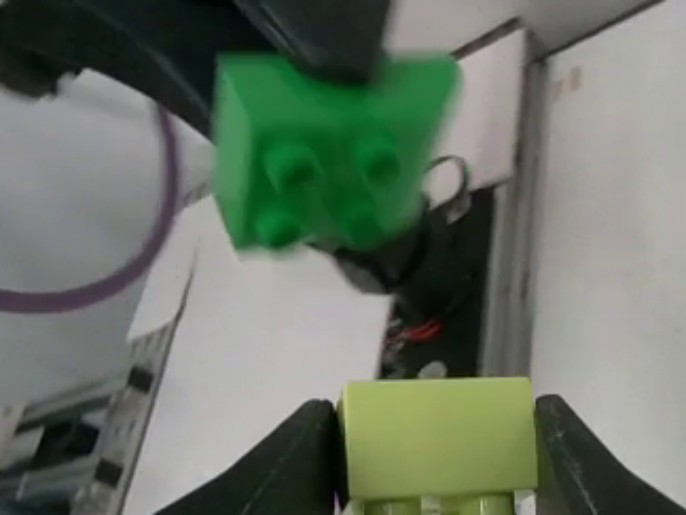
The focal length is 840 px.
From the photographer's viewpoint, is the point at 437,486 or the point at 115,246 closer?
the point at 437,486

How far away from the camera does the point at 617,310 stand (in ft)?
1.843

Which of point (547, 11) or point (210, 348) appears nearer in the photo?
point (547, 11)

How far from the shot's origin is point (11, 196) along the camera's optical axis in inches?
46.14

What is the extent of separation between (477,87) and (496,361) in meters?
0.323

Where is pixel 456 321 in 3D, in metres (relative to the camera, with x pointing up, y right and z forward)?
(-0.051, 0.091, 0.662)

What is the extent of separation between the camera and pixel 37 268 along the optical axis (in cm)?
127.9

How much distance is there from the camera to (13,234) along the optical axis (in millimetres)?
1227

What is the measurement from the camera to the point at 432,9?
0.853 m

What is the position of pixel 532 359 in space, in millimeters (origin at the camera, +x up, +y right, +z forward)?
(-74, 138, 597)

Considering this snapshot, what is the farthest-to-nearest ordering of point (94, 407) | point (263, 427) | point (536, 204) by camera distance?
point (94, 407) > point (263, 427) > point (536, 204)

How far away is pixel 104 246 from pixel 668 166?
86.4cm

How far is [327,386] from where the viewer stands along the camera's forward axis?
29.87 inches

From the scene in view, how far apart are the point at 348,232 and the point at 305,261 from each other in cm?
73.6

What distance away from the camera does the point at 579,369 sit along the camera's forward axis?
1.836 feet

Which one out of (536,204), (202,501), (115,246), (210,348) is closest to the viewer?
(202,501)

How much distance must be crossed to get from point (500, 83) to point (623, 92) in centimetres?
15.0

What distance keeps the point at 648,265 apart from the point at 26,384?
1.020 metres

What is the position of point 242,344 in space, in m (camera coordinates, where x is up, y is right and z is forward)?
(-0.093, -0.104, 0.907)

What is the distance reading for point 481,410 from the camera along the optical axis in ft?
0.437

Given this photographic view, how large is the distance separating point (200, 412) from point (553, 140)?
46.1 centimetres

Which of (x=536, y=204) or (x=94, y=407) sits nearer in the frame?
(x=536, y=204)

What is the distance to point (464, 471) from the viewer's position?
129mm
